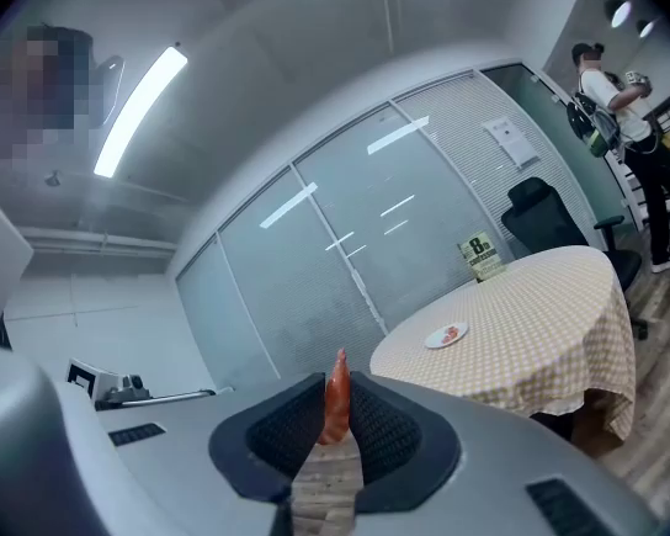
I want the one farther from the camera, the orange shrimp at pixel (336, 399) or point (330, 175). point (330, 175)
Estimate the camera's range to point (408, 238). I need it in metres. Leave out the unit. 1.31
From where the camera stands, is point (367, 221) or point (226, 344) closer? point (367, 221)
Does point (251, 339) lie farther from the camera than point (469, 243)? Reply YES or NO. YES
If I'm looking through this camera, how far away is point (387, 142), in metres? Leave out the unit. 1.40
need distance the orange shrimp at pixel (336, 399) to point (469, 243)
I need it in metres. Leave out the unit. 1.11
